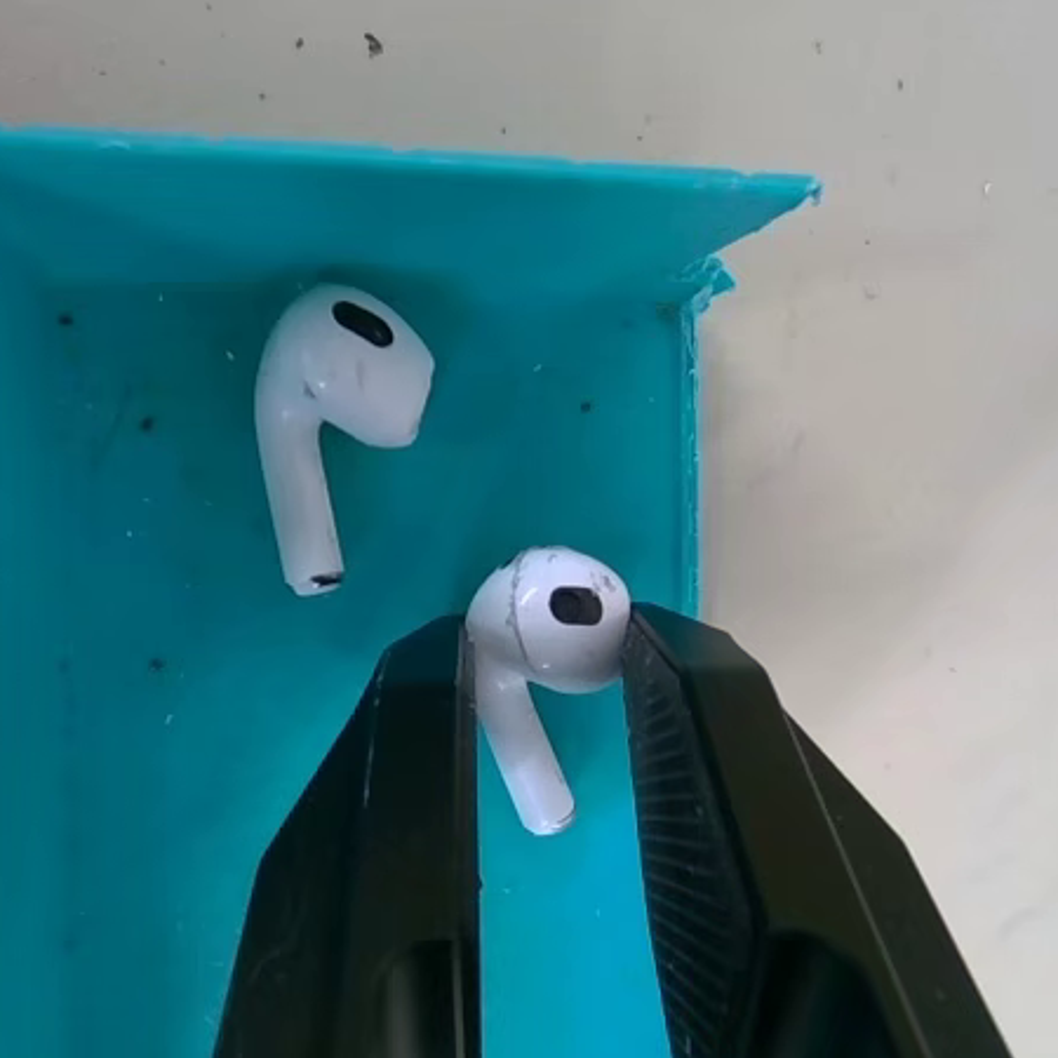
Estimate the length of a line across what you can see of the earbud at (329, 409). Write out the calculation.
True span ~ 2.8 cm
Edges: (272, 523), (383, 305)
Apparent span = sqrt((383 - 272)**2 + (523 - 305)**2) = 245 px
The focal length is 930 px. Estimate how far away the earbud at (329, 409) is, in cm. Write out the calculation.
Distance from the camera = focal length * true span / apparent span = 930 * 2.8 / 245 = 10.6 cm
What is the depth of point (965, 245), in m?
0.140
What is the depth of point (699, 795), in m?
0.070
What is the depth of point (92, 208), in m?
0.086
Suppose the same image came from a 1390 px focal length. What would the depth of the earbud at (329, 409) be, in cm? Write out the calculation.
Distance from the camera = focal length * true span / apparent span = 1390 * 2.8 / 245 = 15.9 cm
